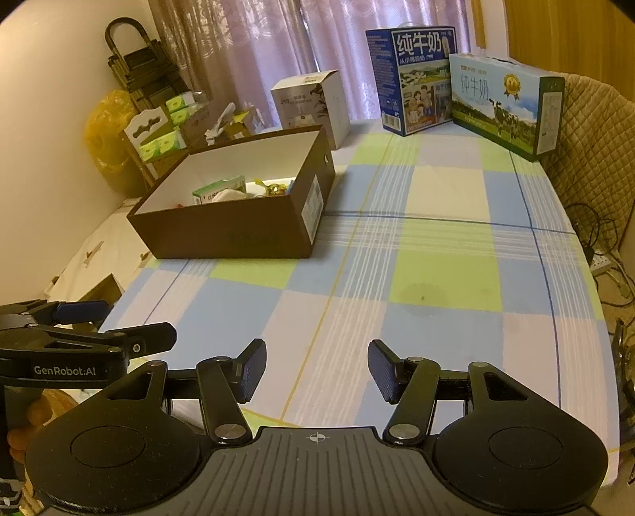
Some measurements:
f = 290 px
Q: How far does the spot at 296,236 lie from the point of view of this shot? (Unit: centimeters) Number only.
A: 41.0
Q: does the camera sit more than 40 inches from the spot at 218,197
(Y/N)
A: N
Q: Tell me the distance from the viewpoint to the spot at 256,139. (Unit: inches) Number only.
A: 21.7
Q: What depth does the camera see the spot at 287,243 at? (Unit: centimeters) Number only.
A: 42.4
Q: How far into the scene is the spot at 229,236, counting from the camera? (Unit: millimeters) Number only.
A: 437
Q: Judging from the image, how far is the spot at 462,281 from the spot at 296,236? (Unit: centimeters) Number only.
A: 23.1
